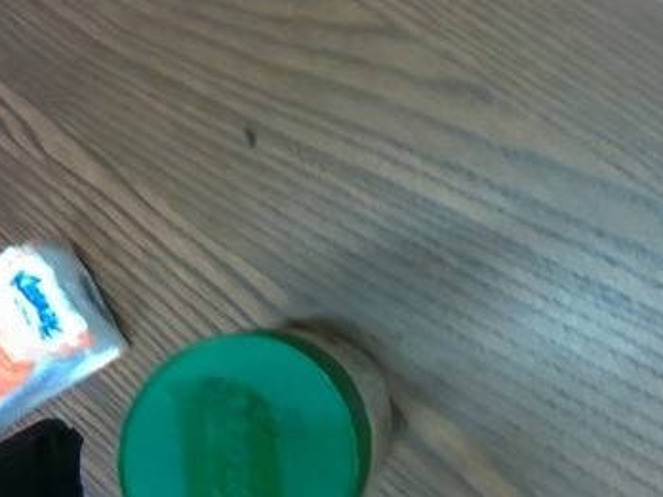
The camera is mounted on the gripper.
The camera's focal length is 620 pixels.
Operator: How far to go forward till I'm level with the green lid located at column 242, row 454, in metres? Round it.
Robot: 0.05m
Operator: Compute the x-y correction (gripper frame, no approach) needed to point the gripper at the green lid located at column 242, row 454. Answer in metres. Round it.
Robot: 0.04m to the left / 0.05m down
